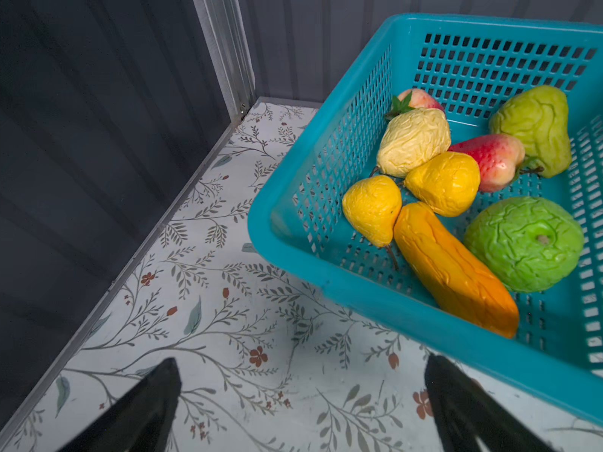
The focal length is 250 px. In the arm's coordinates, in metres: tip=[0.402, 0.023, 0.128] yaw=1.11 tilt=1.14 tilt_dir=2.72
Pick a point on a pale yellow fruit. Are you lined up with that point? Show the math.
Pale yellow fruit: pixel (412, 140)
Spot straight below the gripper: (314, 406)
Error right in the picture ≈ 0.109 m
Error up in the picture ≈ 0.197 m
Picture right, in the arm's axes = (cos(yaw), sin(yaw)) = (cos(1.11), sin(1.11)) = (0.445, 0.896)
Picture up, in the arm's axes = (-sin(yaw), cos(yaw)) = (-0.896, 0.445)
Move = error right × picture right + error up × picture up = 0.109 × (0.445, 0.896) + 0.197 × (-0.896, 0.445) = (-0.128, 0.185) m
Target = tip + move = (0.402, 0.023) + (-0.128, 0.185) = (0.274, 0.208) m
Length of the move = √((-0.128)² + 0.185²) = 0.225 m
Lined up (within 0.02 m)? 0.225 ≥ 0.02, so no
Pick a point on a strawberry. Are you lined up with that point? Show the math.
Strawberry: pixel (418, 100)
Spot straight below the gripper: (314, 406)
Error right in the picture ≈ 0.139 m
Error up in the picture ≈ 0.274 m
Picture right, in the arm's axes = (cos(yaw), sin(yaw)) = (cos(1.11), sin(1.11)) = (0.445, 0.896)
Picture up, in the arm's axes = (-sin(yaw), cos(yaw)) = (-0.896, 0.445)
Move = error right × picture right + error up × picture up = 0.139 × (0.445, 0.896) + 0.274 × (-0.896, 0.445) = (-0.184, 0.246) m
Target = tip + move = (0.402, 0.023) + (-0.184, 0.246) = (0.218, 0.269) m
Length of the move = √((-0.184)² + 0.246²) = 0.307 m
Lined up (within 0.02 m)? 0.307 ≥ 0.02, so no
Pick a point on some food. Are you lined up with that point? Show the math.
Food: pixel (446, 184)
Spot straight below the gripper: (314, 406)
Error right in the picture ≈ 0.126 m
Error up in the picture ≈ 0.146 m
Picture right, in the arm's axes = (cos(yaw), sin(yaw)) = (cos(1.11), sin(1.11)) = (0.445, 0.896)
Picture up, in the arm's axes = (-sin(yaw), cos(yaw)) = (-0.896, 0.445)
Move = error right × picture right + error up × picture up = 0.126 × (0.445, 0.896) + 0.146 × (-0.896, 0.445) = (-0.075, 0.178) m
Target = tip + move = (0.402, 0.023) + (-0.075, 0.178) = (0.327, 0.201) m
Length of the move = √((-0.075)² + 0.178²) = 0.193 m
Lined up (within 0.02 m)? 0.193 ≥ 0.02, so no
